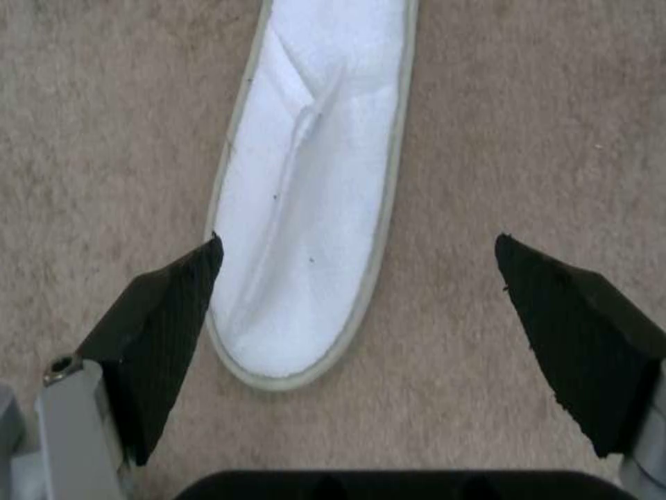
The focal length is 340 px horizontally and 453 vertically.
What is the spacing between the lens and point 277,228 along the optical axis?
8.40 inches

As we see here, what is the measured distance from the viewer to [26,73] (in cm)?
23.4

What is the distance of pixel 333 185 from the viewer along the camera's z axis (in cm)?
21.2

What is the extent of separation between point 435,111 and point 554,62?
7.3cm

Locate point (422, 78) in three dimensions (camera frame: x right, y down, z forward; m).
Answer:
(0.055, -0.079, 0.210)

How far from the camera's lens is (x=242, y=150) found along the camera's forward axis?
0.22 metres

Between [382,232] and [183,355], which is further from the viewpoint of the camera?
[382,232]

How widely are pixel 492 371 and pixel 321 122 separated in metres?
0.17

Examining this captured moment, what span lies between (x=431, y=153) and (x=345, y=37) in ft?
0.25

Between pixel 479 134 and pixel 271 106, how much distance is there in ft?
0.43

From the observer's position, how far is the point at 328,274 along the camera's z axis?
214mm

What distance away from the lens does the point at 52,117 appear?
0.24 meters

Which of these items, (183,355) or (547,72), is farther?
(547,72)

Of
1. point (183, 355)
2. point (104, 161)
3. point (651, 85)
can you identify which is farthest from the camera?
point (104, 161)

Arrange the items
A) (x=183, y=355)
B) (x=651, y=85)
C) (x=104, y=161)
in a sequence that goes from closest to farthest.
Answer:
(x=183, y=355) → (x=651, y=85) → (x=104, y=161)

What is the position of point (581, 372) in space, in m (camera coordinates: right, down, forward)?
(0.064, 0.024, 0.086)

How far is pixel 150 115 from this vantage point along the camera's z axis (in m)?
0.23

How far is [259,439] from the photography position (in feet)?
0.81

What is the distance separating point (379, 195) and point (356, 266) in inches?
1.44

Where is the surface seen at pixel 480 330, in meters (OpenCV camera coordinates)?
(0.097, 0.042, 0.223)

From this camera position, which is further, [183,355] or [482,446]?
[482,446]

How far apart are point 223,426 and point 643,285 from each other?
29.2 centimetres

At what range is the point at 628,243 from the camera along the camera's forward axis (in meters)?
0.21
